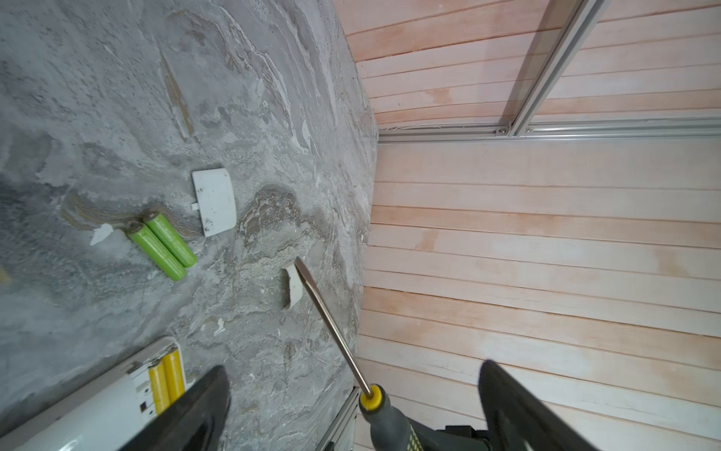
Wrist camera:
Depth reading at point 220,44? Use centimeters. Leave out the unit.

21

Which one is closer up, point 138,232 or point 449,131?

point 138,232

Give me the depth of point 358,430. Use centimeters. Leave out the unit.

74

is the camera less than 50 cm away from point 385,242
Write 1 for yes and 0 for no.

0

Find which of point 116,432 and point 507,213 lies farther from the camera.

point 507,213

